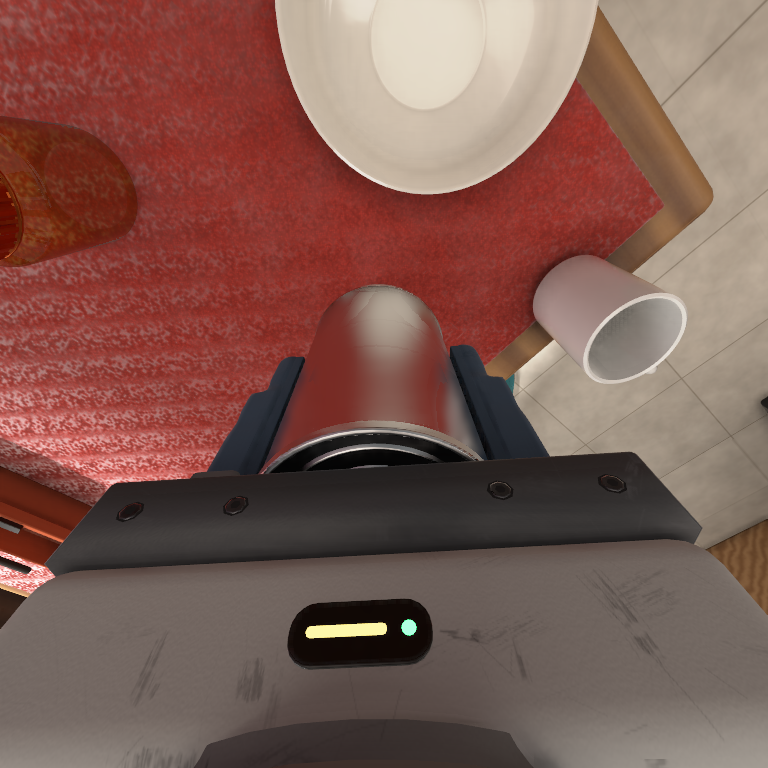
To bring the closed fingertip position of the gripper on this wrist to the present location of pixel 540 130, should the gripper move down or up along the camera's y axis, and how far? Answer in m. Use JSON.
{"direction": "up", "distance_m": 0.160}

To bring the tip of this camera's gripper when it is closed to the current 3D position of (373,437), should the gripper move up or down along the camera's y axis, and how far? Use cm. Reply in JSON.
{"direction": "down", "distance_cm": 1.7}

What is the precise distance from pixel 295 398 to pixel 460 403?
1.83 inches

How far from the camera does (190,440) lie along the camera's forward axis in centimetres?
44.2

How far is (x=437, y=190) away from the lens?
0.260 metres

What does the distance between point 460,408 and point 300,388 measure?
0.152 feet

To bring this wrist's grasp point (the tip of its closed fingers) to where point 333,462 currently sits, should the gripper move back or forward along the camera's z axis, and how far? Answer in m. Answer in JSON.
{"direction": "back", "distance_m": 0.080}

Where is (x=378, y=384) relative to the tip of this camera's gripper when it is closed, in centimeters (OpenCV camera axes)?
(0.1, 0.6, -7.2)

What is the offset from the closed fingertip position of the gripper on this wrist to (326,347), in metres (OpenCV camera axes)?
(-0.017, -0.006, -0.041)

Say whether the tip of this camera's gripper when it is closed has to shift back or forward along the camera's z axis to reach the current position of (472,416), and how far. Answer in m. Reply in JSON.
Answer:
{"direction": "back", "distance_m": 0.045}

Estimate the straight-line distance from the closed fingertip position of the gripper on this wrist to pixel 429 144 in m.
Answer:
0.215

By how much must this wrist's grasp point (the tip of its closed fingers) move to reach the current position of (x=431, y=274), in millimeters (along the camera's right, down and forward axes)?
(47, -96, 182)

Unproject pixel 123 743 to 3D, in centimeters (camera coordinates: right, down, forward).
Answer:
(-2.9, 4.0, 4.1)

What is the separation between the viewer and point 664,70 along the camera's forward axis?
0.853 meters

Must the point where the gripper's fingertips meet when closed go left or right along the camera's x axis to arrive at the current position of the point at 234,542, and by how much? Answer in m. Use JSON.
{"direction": "left", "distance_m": 0.023}

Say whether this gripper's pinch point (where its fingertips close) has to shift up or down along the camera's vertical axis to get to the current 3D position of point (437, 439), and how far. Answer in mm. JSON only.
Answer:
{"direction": "down", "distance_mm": 17}

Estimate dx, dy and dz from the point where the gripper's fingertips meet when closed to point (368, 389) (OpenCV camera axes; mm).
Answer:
(-1, 7, -74)

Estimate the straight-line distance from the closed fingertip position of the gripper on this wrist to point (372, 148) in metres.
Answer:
0.203

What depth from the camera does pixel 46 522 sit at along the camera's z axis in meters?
0.449

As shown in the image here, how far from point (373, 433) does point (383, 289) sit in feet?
0.341
